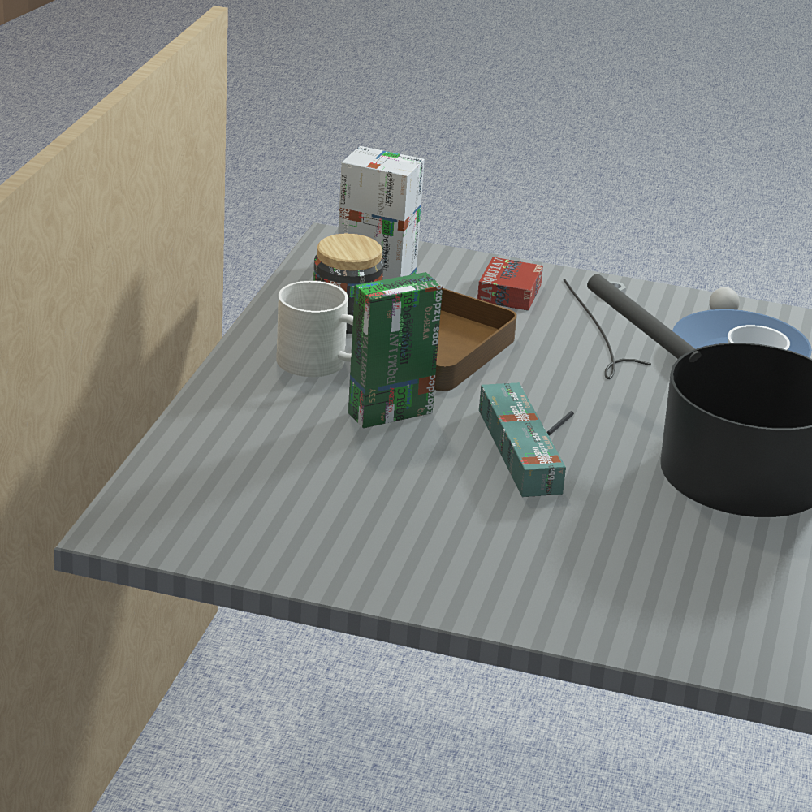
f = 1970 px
### Next, the distance between the box at (x=394, y=349) and the ball at (x=724, y=299).
0.54 meters

### For the spot at pixel (x=610, y=382) and the spot at pixel (x=421, y=231), whose distance to the camera is larger?
The spot at pixel (x=421, y=231)

### Tell me the distance from the viewpoint to the box at (x=394, y=349).
2.27 meters

### Does the gap between the lens and the spot at pixel (x=475, y=334) exceed 1.1 meters?
Yes

### Give the depth of the ball at (x=724, y=299) relative to the camera.
2.59 meters

